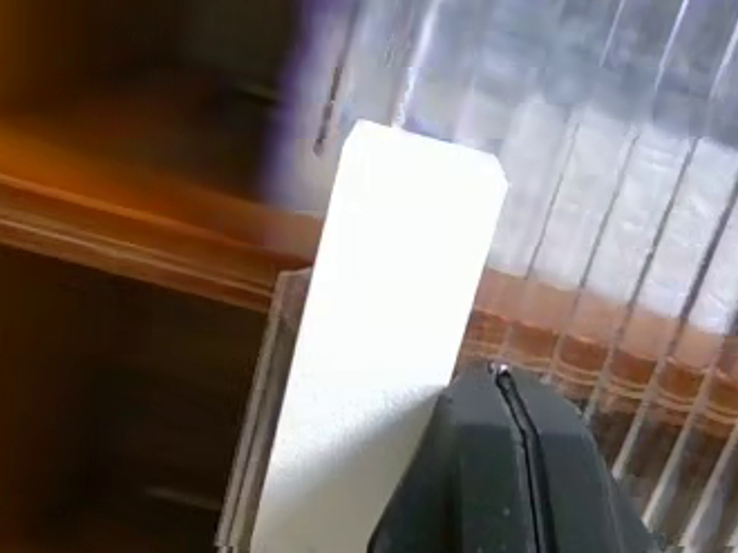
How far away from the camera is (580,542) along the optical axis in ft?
0.23

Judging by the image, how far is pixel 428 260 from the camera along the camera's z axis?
0.10 m

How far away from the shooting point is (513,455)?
0.272 ft

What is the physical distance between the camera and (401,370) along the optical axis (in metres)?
0.10

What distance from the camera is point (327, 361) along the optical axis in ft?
0.32

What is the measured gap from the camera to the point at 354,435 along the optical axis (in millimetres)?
98

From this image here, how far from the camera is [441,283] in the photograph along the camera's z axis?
96 millimetres

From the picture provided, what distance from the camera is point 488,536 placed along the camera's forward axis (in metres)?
0.07
